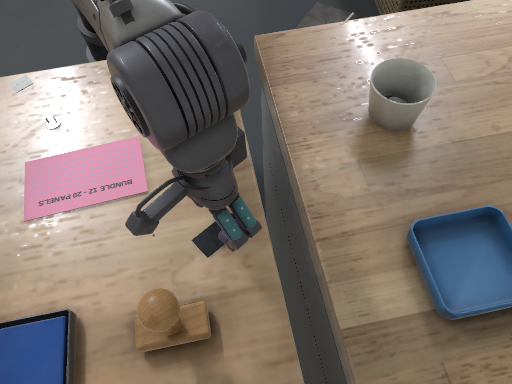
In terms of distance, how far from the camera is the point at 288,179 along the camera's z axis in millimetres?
497

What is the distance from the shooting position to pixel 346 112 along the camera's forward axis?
49.3 centimetres

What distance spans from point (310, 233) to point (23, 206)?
29.8 centimetres

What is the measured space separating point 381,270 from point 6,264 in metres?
0.357

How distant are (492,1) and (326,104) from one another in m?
0.302

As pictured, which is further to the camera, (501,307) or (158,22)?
(501,307)

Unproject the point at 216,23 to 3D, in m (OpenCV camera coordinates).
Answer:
(-0.021, -0.088, 0.223)

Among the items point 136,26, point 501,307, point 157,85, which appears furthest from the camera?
point 501,307

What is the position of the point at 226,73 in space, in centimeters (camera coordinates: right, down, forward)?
(-1.5, -6.2, 22.3)

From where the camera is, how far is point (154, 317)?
0.306 m

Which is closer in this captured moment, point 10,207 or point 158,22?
point 158,22

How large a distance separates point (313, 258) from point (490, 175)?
204mm

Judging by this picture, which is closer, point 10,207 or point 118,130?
point 10,207

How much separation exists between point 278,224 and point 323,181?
26.2 cm

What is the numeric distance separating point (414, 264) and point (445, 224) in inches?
2.06

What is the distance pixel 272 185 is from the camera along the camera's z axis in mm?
678

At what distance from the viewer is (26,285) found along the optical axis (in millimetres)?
399

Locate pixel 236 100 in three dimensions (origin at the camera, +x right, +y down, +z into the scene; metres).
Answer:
(-0.011, -0.051, 0.237)

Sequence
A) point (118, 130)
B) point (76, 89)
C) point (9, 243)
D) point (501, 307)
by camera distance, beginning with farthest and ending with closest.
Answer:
1. point (76, 89)
2. point (118, 130)
3. point (9, 243)
4. point (501, 307)

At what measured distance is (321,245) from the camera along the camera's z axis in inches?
16.08

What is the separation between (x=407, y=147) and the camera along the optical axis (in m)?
0.464

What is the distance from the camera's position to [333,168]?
45.3cm

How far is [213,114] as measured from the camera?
0.769ft
